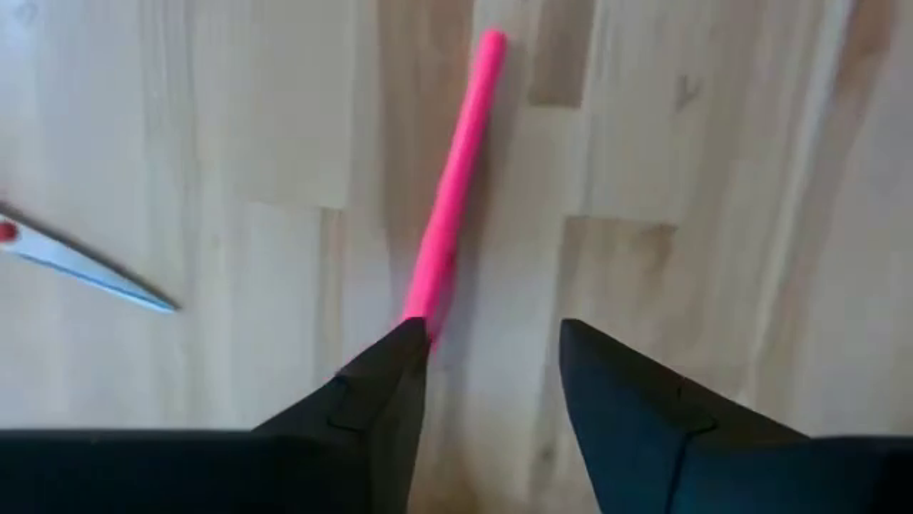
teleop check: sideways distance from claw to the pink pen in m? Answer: 0.022 metres to the left
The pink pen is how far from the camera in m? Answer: 0.187 metres
